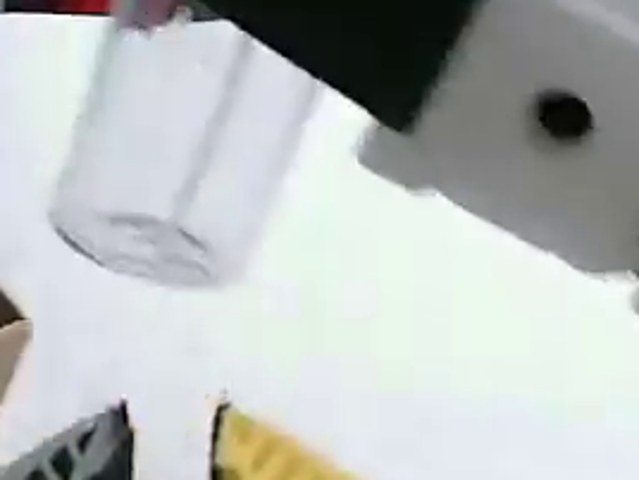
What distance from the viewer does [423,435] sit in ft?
1.606

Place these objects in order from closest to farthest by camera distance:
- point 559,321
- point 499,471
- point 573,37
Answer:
point 573,37 → point 499,471 → point 559,321

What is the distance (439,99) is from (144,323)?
32.9 cm

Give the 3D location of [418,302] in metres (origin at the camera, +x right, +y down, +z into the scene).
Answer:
(0.052, 0.033, 0.579)

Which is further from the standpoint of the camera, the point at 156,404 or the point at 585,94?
the point at 156,404

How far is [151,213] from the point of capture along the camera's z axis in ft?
0.596

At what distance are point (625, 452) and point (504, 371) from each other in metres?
0.068

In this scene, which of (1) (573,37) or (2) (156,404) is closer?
(1) (573,37)

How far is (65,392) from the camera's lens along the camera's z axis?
417mm

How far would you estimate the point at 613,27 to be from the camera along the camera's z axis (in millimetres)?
150

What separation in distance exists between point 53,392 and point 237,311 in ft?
0.376

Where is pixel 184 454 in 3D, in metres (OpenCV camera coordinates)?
(-0.052, 0.084, 0.418)

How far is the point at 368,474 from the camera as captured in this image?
0.455 meters

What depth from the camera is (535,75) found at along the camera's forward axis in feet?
0.509

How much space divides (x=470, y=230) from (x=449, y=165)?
507 mm

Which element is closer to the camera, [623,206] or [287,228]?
[623,206]

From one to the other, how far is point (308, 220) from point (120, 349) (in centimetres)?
17.5

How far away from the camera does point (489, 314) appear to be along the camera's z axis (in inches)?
23.51

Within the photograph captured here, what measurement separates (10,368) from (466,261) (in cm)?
32.9

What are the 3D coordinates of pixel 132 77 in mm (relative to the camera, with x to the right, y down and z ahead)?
(-31, -27, 174)

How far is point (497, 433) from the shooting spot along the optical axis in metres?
0.514

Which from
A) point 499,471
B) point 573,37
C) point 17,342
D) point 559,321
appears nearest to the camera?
point 573,37

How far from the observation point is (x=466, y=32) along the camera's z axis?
15.5 centimetres
